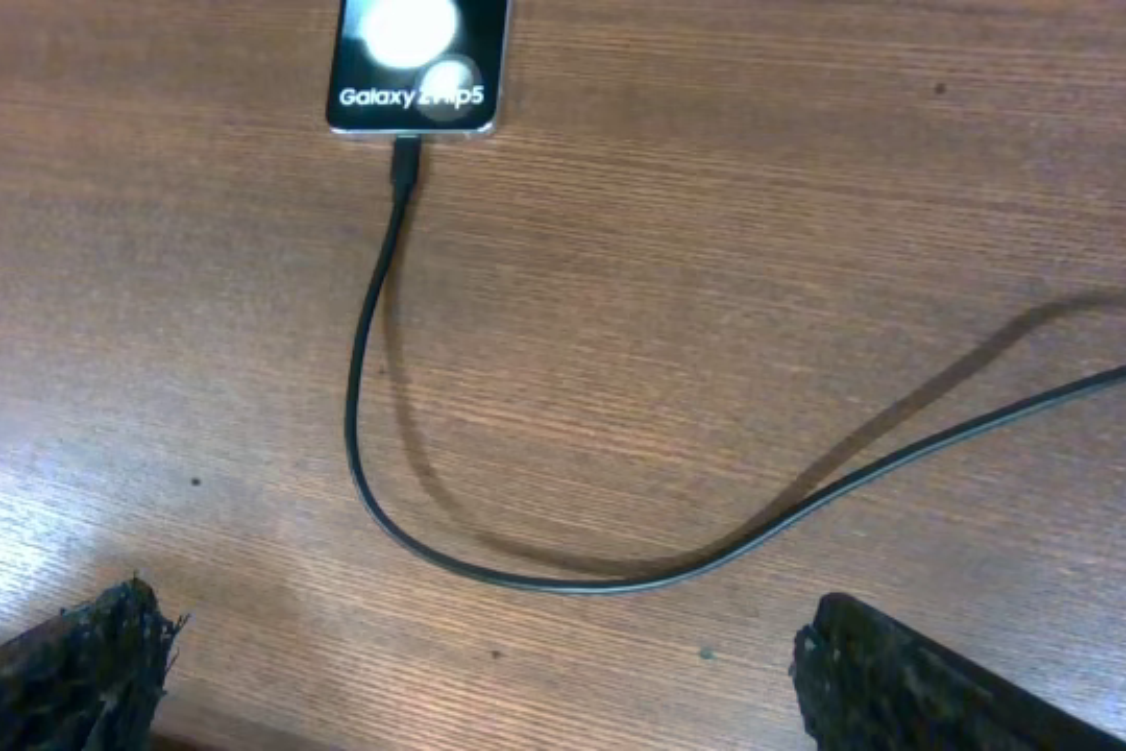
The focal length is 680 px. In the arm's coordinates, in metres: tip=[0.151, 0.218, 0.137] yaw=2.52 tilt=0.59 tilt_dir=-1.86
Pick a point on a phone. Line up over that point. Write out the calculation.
Phone: at (420, 51)
Spot straight below the gripper: (582, 526)
Offset right in the picture ≈ -0.062 m
Offset up in the picture ≈ 0.183 m
Picture right, in the arm's axes = (cos(yaw), sin(yaw)) = (cos(2.52), sin(2.52)) = (-0.813, 0.582)
Picture up, in the arm's axes = (-sin(yaw), cos(yaw)) = (-0.582, -0.813)
Move = offset right × picture right + offset up × picture up = -0.062 × (-0.813, 0.582) + 0.183 × (-0.582, -0.813) = (-0.056, -0.185) m
Goal = tip + move = (0.151, 0.218) + (-0.056, -0.185) = (0.095, 0.033) m
Distance to move = √((-0.056)² + (-0.185)²) = 0.193 m
Already lined up (within 0.02 m)? 0.193 ≥ 0.02, so no
